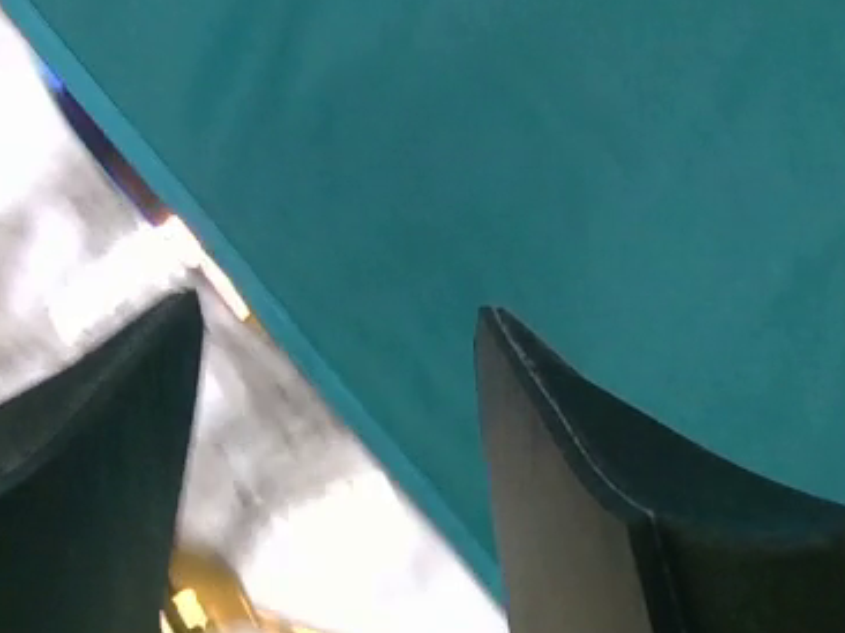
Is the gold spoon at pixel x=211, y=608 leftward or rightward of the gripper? left
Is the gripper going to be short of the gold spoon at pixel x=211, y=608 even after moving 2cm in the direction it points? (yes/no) No.
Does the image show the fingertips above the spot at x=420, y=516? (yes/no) Yes.
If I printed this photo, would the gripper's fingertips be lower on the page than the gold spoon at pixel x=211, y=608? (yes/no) No.
